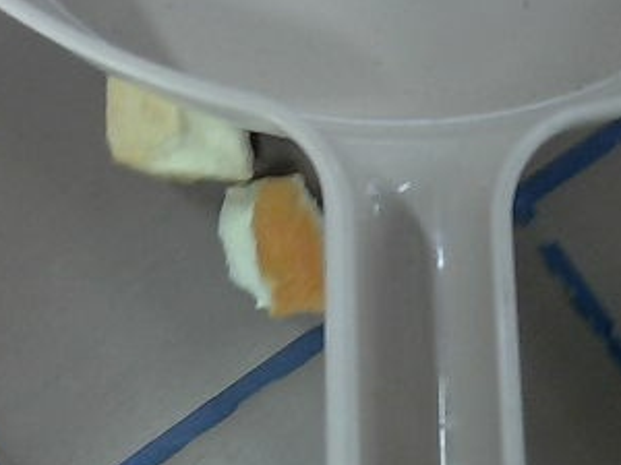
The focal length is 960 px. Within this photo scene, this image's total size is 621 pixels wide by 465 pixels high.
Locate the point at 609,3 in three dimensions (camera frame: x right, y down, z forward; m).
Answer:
(0.067, -0.052, 0.217)

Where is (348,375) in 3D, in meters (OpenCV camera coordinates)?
(0.006, 0.022, 0.147)

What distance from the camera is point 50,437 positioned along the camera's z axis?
15.67 inches

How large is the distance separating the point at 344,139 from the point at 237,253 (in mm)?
214

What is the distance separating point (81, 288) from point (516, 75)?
234 millimetres

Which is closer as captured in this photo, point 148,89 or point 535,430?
point 148,89

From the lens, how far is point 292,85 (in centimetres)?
21.7

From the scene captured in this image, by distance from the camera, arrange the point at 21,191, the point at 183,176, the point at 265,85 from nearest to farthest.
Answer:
1. the point at 265,85
2. the point at 183,176
3. the point at 21,191

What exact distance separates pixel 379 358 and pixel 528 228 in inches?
9.91

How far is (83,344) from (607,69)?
25.5 centimetres

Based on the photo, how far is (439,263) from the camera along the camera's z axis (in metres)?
0.16

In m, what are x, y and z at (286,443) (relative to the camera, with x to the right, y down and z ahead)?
(-0.010, 0.088, 0.396)

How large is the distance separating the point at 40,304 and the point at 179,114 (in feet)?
0.35

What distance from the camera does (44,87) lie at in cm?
39.2

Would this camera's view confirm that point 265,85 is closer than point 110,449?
Yes

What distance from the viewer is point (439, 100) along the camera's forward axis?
21.7 centimetres

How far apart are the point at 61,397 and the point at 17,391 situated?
18 millimetres

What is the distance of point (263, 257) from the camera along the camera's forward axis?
35.5 cm

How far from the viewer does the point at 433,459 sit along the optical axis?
14.9 cm

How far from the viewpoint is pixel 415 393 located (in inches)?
5.97

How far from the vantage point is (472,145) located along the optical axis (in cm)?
15.9

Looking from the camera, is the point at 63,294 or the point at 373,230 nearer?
the point at 373,230

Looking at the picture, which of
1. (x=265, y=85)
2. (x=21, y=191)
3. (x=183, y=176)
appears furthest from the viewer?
(x=21, y=191)
